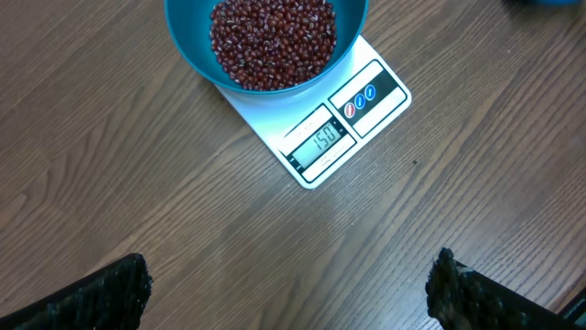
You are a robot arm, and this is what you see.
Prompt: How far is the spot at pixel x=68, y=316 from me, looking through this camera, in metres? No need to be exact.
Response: About 0.06 metres

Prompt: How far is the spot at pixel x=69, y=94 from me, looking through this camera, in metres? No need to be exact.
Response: About 0.35 metres

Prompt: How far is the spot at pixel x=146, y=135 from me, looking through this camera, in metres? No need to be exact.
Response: About 0.34 metres

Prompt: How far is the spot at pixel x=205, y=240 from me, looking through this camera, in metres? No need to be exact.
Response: About 0.33 metres

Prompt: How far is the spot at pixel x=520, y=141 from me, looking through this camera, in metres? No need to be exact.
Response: About 0.32 metres

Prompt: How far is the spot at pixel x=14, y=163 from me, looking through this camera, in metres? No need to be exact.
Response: About 0.35 metres

